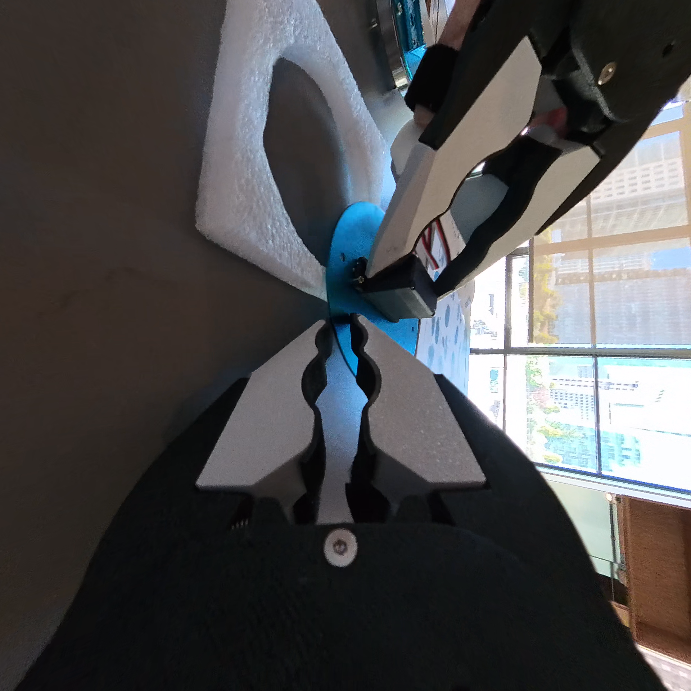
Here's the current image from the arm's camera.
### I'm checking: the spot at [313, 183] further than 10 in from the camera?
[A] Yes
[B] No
B

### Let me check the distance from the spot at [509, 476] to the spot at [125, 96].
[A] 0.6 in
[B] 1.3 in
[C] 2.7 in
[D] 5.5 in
D

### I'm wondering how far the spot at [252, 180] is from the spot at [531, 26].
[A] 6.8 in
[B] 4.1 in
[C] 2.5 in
B

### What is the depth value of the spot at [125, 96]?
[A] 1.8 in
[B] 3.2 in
B

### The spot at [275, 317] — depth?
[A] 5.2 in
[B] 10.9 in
A

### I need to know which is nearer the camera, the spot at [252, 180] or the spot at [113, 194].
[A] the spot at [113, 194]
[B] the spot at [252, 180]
A

